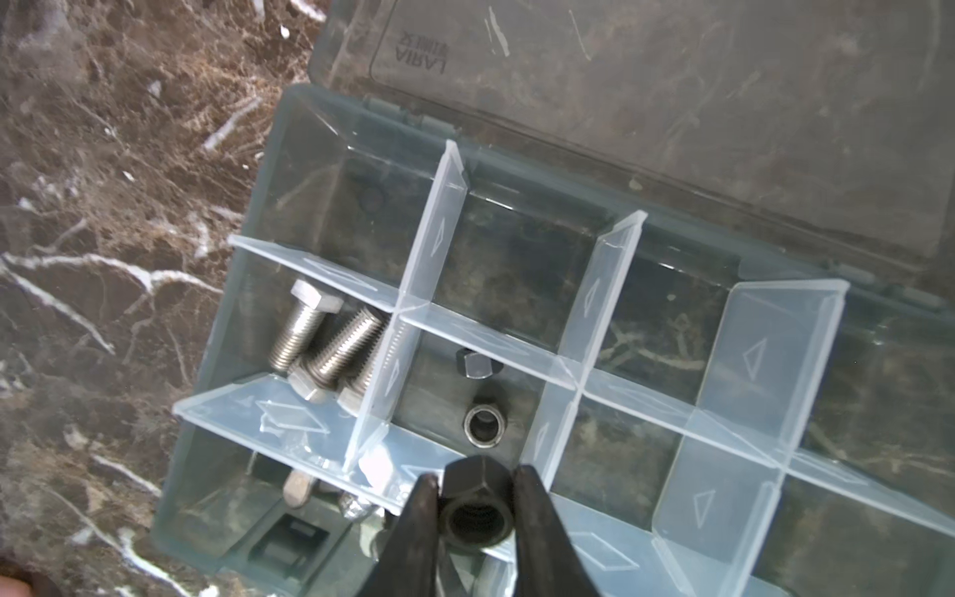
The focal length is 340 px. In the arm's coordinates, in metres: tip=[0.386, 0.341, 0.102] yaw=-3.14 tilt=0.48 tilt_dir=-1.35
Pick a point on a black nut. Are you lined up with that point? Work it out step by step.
Black nut: at (475, 519)
Spot straight below the gripper: (473, 488)
Gap right in the picture ≈ 0.001 m
Gap up in the picture ≈ -0.008 m
Picture right, in the arm's axes = (cos(yaw), sin(yaw)) = (cos(-3.14), sin(-3.14)) = (-1.000, -0.002)
Picture up, in the arm's axes = (-sin(yaw), cos(yaw)) = (0.002, -1.000)
Move = gap right × picture right + gap up × picture up = 0.001 × (-1.000, -0.002) + (-0.008) × (0.002, -1.000) = (-0.001, 0.008) m
New position = tip + move = (0.386, 0.341) + (-0.001, 0.008) = (0.385, 0.349) m
Length of the move = √((-0.001)² + 0.008²) = 0.008 m
Lined up (within 0.02 m)? 0.008 < 0.02, so yes
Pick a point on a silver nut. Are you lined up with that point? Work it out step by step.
Silver nut: at (475, 365)
Spot straight below the gripper: (473, 488)
Gap right in the picture ≈ -0.007 m
Gap up in the picture ≈ 0.018 m
Picture right, in the arm's axes = (cos(yaw), sin(yaw)) = (cos(-3.14), sin(-3.14)) = (-1.000, -0.002)
Picture up, in the arm's axes = (-sin(yaw), cos(yaw)) = (0.002, -1.000)
Move = gap right × picture right + gap up × picture up = -0.007 × (-1.000, -0.002) + 0.018 × (0.002, -1.000) = (0.007, -0.018) m
New position = tip + move = (0.386, 0.341) + (0.007, -0.018) = (0.393, 0.323) m
Length of the move = √(0.007² + (-0.018)²) = 0.019 m
Lined up (within 0.02 m)? 0.019 < 0.02, so yes
